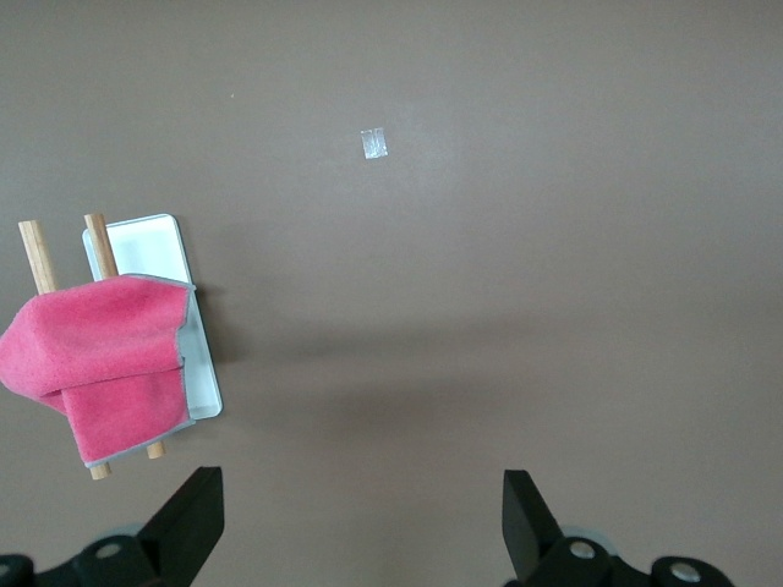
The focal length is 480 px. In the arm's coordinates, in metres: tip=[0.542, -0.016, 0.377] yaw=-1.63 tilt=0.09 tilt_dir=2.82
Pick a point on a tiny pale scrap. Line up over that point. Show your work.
Tiny pale scrap: at (376, 146)
Spot straight below the gripper: (393, 295)
Offset right in the picture ≈ -0.017 m
Offset up in the picture ≈ 0.167 m
Picture right, in the arm's axes = (cos(yaw), sin(yaw)) = (cos(-1.63), sin(-1.63)) = (-0.059, -0.998)
Picture up, in the arm's axes = (-sin(yaw), cos(yaw)) = (0.998, -0.059)
Move = offset right * picture right + offset up * picture up = -0.017 * (-0.059, -0.998) + 0.167 * (0.998, -0.059) = (0.168, 0.007) m
New position = tip + move = (0.542, -0.016) + (0.168, 0.007) = (0.710, -0.009) m
Distance to move = sqrt(0.168^2 + 0.007^2) = 0.168 m
Lined up to begin with (within 0.02 m)? 0.168 >= 0.02, so no
